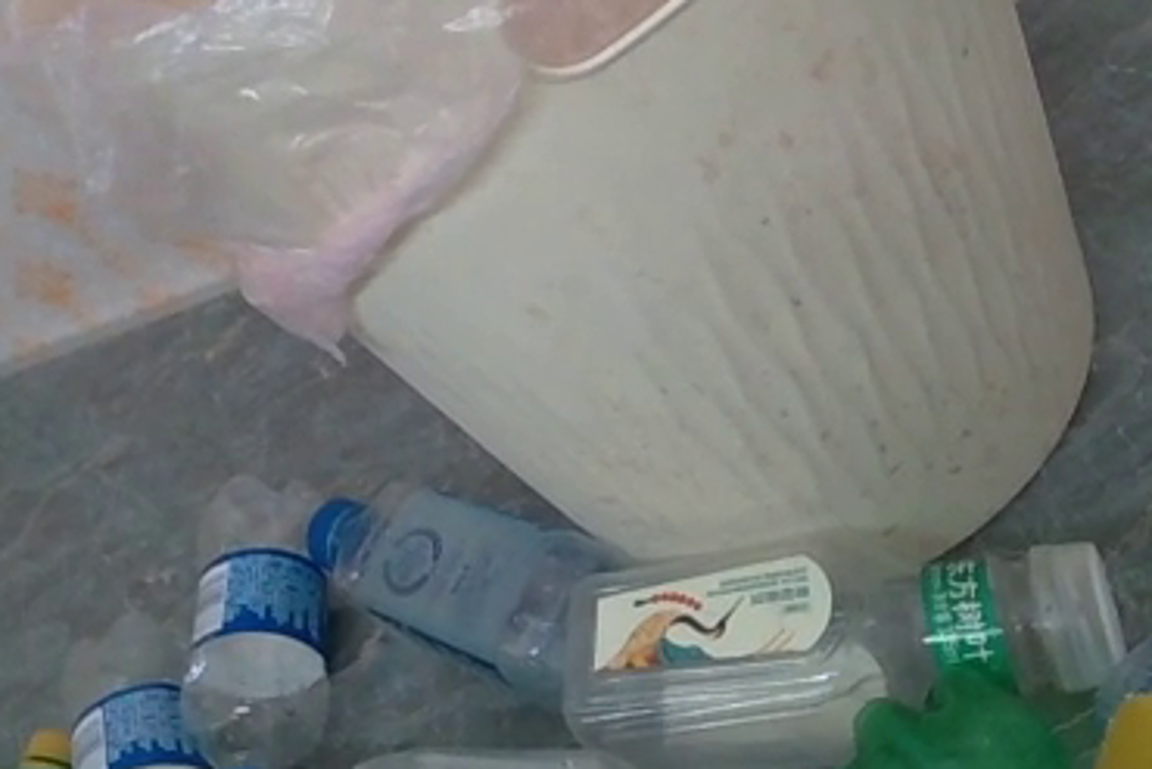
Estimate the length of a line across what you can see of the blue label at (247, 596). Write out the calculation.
Real span: about 5.5 cm
Edges: (196, 593), (324, 602)
Apparent span = sqrt((324 - 196)^2 + (602 - 593)^2) = 128 px
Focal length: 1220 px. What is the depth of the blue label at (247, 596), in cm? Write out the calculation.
Depth = focal length * real span / apparent span = 1220 * 5.5 / 128 = 52.4 cm
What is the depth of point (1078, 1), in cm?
54.2
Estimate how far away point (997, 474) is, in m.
0.395
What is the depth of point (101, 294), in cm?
89.3
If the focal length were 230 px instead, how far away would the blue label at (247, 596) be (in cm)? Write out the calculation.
Depth = focal length * real span / apparent span = 230 * 5.5 / 128 = 9.9 cm
